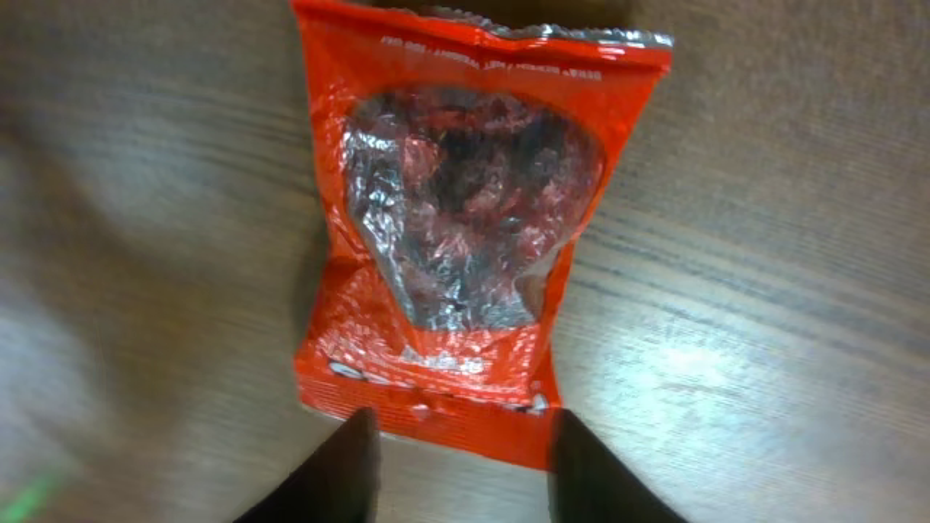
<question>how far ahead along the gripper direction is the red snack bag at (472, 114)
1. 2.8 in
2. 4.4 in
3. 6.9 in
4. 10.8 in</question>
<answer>1. 2.8 in</answer>
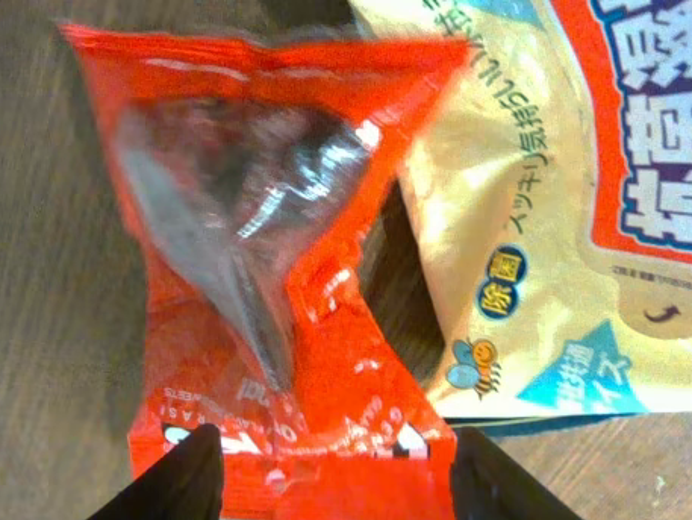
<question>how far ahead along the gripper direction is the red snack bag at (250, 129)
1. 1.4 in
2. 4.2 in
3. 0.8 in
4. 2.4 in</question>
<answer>4. 2.4 in</answer>
